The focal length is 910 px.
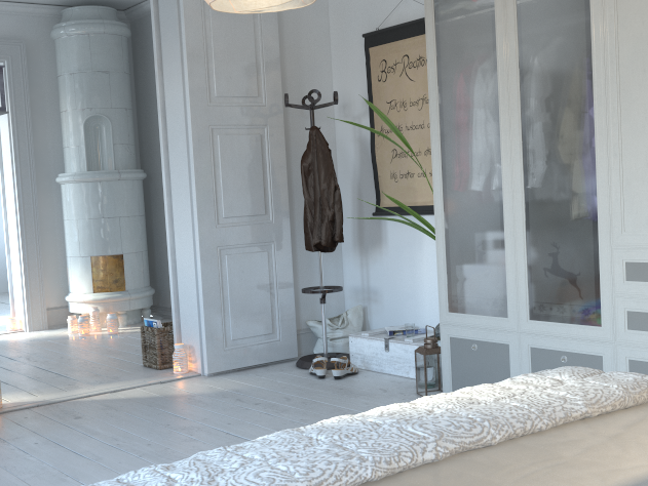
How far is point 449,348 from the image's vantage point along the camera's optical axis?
433 cm

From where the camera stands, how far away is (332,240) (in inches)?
214

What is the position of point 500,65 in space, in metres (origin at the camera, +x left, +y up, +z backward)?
(-0.76, 0.76, -3.95)

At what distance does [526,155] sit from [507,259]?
8.45 ft

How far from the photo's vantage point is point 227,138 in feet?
17.8

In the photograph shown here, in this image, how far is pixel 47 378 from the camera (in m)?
5.59

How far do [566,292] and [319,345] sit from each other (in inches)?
62.7

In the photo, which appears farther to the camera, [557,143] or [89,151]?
[89,151]

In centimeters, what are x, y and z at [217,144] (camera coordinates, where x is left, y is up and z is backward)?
(63, 59, -539)

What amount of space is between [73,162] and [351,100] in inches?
116

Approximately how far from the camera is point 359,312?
5.88 m

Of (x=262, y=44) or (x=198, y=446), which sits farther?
(x=262, y=44)

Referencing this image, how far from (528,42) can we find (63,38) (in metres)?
3.84

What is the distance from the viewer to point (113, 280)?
7.67 m

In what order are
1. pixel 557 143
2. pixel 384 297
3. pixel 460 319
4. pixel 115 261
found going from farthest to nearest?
pixel 115 261, pixel 557 143, pixel 384 297, pixel 460 319

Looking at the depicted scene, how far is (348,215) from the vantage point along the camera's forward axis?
600 cm

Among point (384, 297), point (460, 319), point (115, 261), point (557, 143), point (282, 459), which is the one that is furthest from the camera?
point (115, 261)

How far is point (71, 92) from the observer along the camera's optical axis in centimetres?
765

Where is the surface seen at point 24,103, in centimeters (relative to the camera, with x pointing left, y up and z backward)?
(257, 120, -775)

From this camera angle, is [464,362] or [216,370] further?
[216,370]

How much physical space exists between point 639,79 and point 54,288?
585cm

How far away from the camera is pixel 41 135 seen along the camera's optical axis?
790 centimetres

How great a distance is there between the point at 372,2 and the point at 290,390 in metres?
2.45
